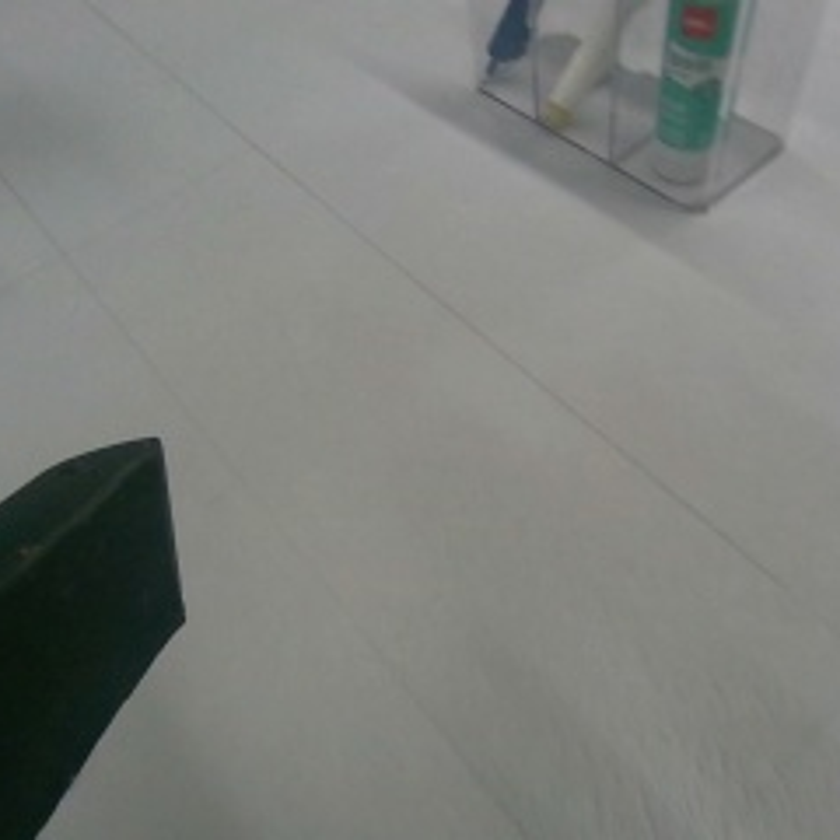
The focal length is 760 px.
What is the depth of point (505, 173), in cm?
30.8
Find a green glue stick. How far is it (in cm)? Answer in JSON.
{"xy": [684, 92], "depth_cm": 25.0}
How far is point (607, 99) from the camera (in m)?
0.28
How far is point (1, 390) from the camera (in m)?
0.27
